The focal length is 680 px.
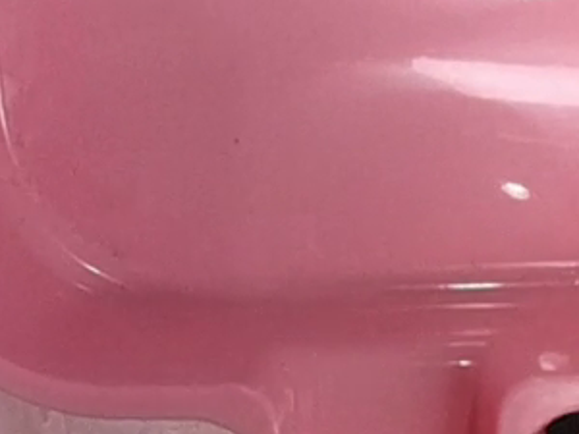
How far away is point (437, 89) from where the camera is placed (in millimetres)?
94

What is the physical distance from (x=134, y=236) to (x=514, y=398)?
0.191ft

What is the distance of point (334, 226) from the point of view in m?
0.10

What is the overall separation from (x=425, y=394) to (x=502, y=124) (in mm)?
42

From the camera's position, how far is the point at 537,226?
0.09 m

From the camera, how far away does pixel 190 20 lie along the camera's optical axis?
9.7 centimetres

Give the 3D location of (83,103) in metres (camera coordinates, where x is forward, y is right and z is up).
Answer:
(0.099, -0.031, 0.017)

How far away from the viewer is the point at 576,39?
0.09m

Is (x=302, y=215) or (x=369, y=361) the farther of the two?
(x=302, y=215)

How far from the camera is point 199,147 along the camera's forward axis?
9.8 centimetres

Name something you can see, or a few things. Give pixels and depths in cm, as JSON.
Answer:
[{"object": "pink dustpan", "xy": [358, 41], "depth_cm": 9.5}]

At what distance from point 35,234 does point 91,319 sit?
0.058 feet

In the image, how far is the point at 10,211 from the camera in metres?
0.10

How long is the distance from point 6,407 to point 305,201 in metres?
0.33

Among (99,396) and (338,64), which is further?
(338,64)

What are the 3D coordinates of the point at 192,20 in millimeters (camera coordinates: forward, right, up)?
(97, -15, 29)

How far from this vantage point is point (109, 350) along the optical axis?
0.264ft
